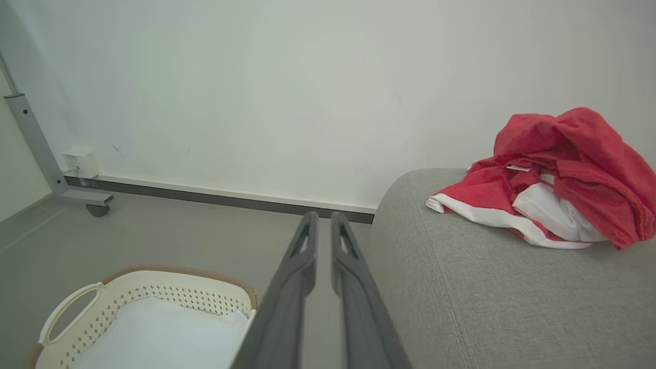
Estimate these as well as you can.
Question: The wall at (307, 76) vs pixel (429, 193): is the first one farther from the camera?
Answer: Yes.

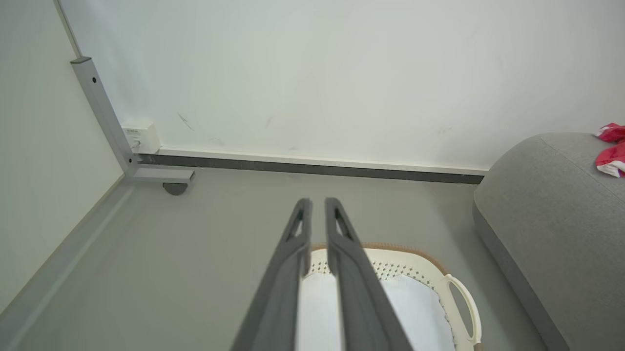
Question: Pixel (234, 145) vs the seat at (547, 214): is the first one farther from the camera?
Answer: Yes.

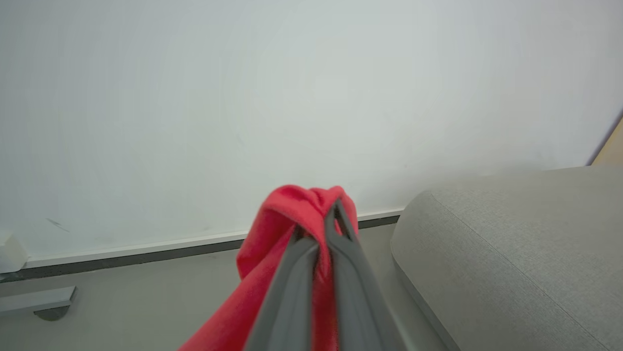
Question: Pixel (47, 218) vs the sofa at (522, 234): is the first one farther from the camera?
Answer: Yes.

